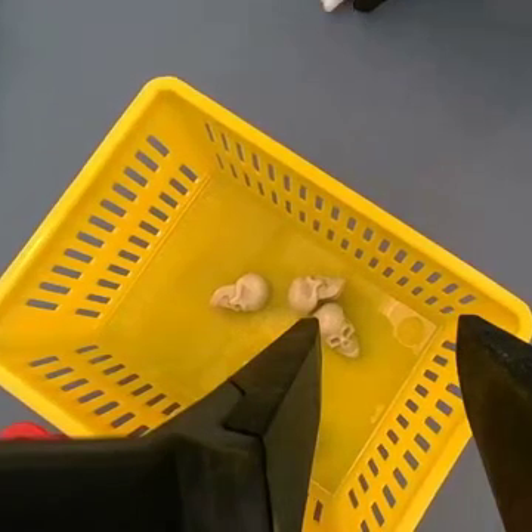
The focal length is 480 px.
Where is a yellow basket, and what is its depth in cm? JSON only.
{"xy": [192, 207], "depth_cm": 21.3}
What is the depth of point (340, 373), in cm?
20.5
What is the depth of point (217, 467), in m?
0.05
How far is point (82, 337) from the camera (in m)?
0.20
